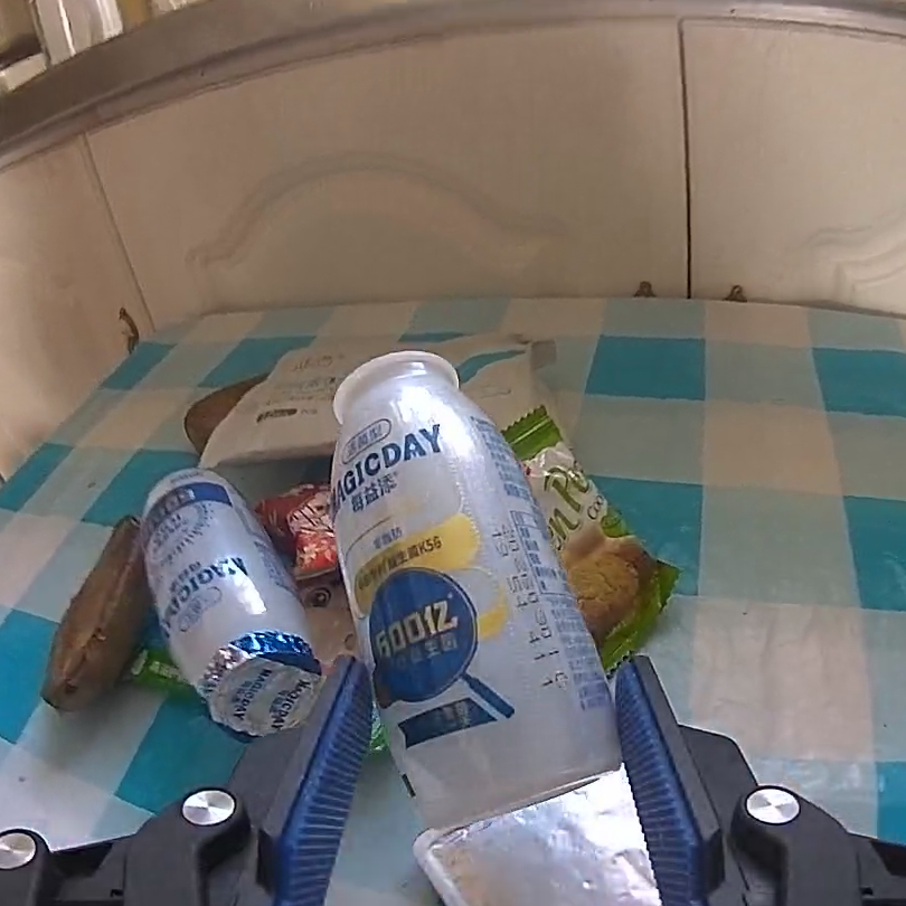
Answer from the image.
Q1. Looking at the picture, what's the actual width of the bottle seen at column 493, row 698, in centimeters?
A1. About 3.8 centimeters across.

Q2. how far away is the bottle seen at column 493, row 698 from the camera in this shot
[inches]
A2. 4.3 inches, roughly.

